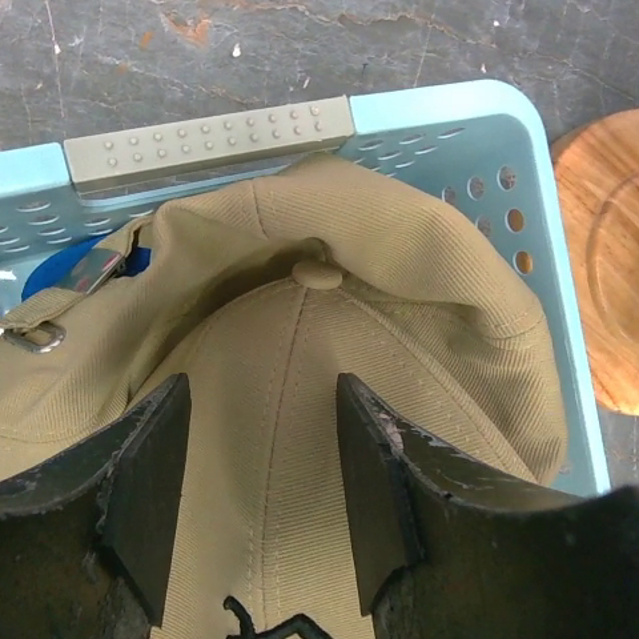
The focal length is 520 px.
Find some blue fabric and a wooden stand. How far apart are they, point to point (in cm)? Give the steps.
Blue fabric: at (40, 276), depth ≈ 19.0 cm
Wooden stand: at (621, 167), depth ≈ 24.7 cm
Difference in the image plane ≈ 26.0 cm
Depth difference = 24.7 - 19.0 = 5.7 cm
Total distance = sqrt(difference in the image plane^2 + depth difference^2) = sqrt(26.0^2 + 5.7^2) = 26.6 cm
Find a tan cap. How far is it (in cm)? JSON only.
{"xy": [321, 269], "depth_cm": 15.3}
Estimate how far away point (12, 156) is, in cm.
12.6
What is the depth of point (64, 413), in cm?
14.7
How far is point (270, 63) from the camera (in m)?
0.226
